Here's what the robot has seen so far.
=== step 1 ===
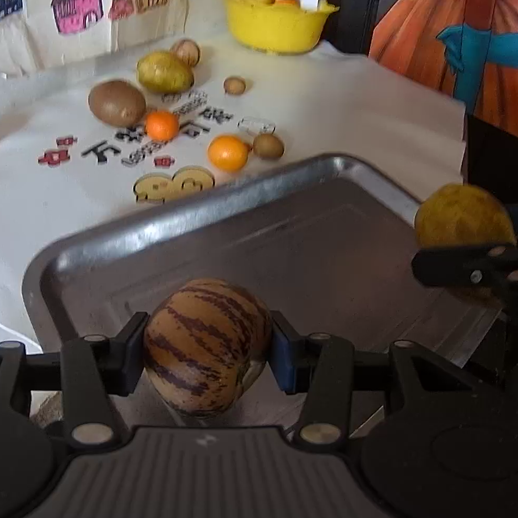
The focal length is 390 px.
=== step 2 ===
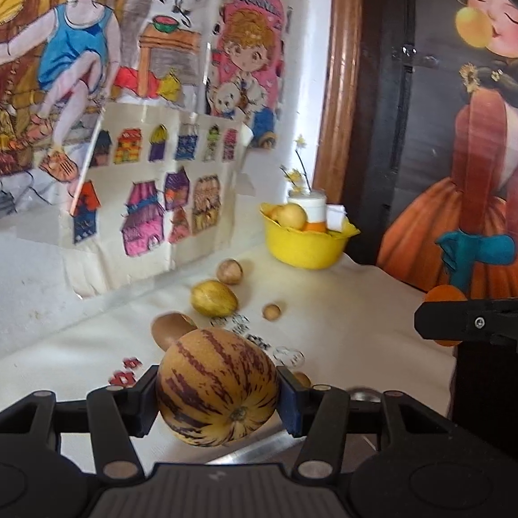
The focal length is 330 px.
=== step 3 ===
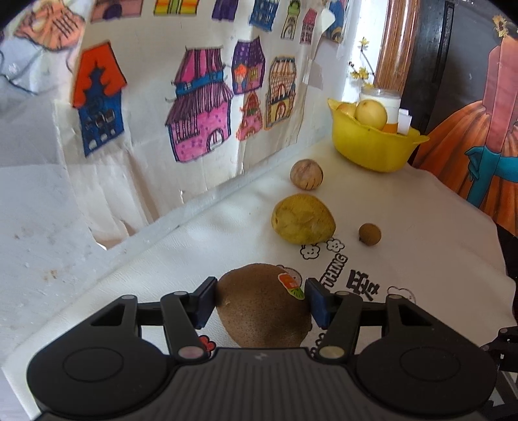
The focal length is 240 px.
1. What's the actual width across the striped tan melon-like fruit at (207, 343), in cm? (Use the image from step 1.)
5
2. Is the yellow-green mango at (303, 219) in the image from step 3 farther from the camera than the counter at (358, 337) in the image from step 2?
No
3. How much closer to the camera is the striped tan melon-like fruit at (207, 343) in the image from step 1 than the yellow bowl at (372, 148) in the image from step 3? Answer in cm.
26
